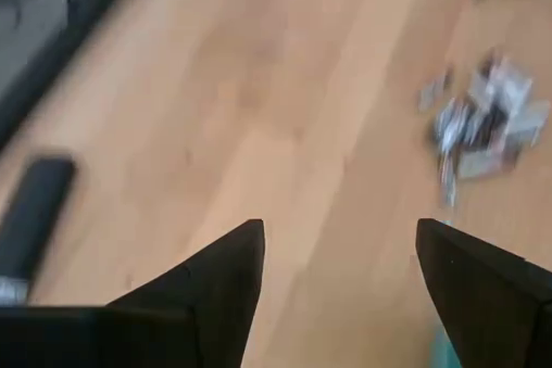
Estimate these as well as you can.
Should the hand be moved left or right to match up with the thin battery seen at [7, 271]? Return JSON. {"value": "left"}
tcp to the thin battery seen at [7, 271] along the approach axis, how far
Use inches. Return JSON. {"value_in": 5.1}
